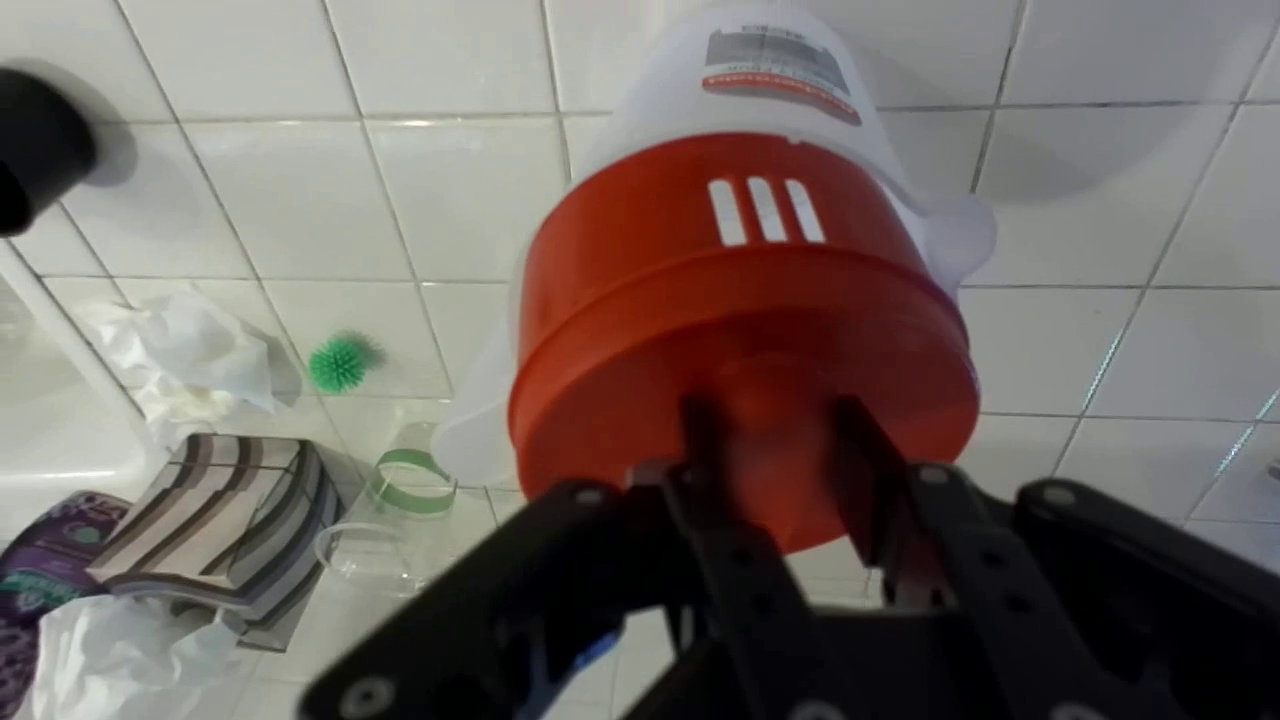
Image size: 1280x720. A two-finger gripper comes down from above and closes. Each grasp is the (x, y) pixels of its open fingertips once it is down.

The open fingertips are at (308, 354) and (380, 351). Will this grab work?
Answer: Yes

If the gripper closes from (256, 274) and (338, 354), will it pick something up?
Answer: No

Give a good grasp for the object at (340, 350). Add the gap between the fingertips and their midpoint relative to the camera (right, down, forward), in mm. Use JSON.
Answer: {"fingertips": [[304, 335], [381, 374]], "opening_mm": 58, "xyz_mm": [-215, -4, 528]}

